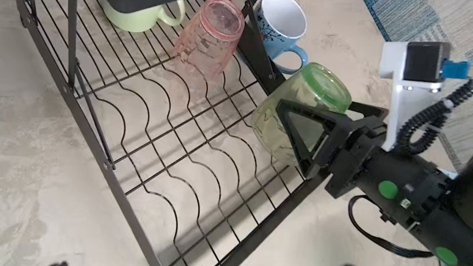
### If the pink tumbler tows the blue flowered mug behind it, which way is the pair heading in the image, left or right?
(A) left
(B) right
(A)

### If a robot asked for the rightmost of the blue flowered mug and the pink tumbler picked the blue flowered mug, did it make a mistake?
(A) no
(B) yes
(A)

